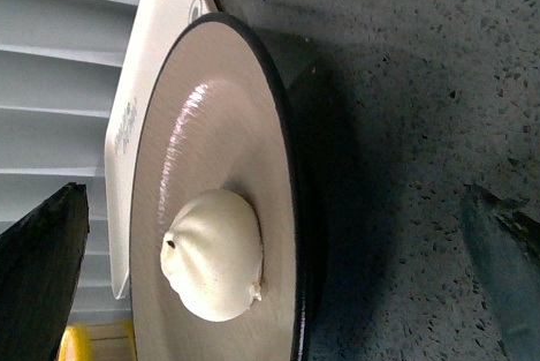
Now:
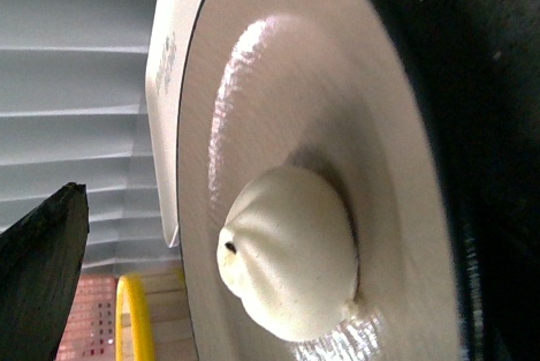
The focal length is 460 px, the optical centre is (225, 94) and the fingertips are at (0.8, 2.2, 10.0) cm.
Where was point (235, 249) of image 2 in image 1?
[174, 245]
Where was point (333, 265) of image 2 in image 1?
[244, 253]
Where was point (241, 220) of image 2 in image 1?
[179, 225]
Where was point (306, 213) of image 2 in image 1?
[227, 217]
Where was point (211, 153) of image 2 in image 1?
[161, 192]
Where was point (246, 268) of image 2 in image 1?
[182, 258]
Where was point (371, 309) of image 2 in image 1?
[269, 288]
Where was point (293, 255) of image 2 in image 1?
[215, 245]
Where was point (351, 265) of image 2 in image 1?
[258, 257]
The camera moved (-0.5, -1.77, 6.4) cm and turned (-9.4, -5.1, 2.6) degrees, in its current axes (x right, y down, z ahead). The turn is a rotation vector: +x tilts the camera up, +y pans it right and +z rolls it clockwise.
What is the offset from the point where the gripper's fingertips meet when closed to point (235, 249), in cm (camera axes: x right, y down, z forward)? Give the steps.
In image 1: (174, 245)
Lens distortion: small
Without the rotation = (174, 245) rotated by (9.4, 5.1, -2.6) degrees = (221, 166)
Parallax in y = 166 - 249 = -83 px
Pixels from centre = 166 - 94 = 72 px
Depth = (focal length × move down - pixels from centre × move ahead) / parallax = (460 × (-1.77) - 72 × 6.4) / (-83) = (-814.2 - 460.8) / (-83) = -1275 / (-83) = 15.4 cm
Right of the camera = (x - centre x) × depth / focal length = (235 - 225) × 15.4 / 460 = 0.3 cm
Down from the camera = (y - centre y) × depth / focal length = (249 - 94) × 15.4 / 460 = 5.2 cm
From the fingertips = (right, down, depth) - fingertips = (0.3, 5.2, 15.4) - (0.8, 2.2, 10.0) = (-0.5, 3.0, 5.4) cm
Is that point where the fingertips would close? no
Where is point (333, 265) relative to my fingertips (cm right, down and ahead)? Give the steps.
In image 1: (244, 253)
Lens distortion: small
Without the rotation = (244, 253) rotated by (9.4, 5.1, -2.6) degrees = (289, 171)
Parallax in y = 171 - 265 = -94 px
Pixels from centre = 171 - 94 = 77 px
Depth = (focal length × move down - pixels from centre × move ahead) / parallax = (460 × (-1.77) - 77 × 6.4) / (-94) = (-814.2 - 492.8) / (-94) = -1307 / (-94) = 13.9 cm
Right of the camera = (x - centre x) × depth / focal length = (333 - 225) × 13.9 / 460 = 3.3 cm
Down from the camera = (y - centre y) × depth / focal length = (265 - 94) × 13.9 / 460 = 5.2 cm
From the fingertips = (right, down, depth) - fingertips = (3.3, 5.2, 13.9) - (0.8, 2.2, 10.0) = (2.5, 3.0, 3.9) cm
Is that point where the fingertips would close? no
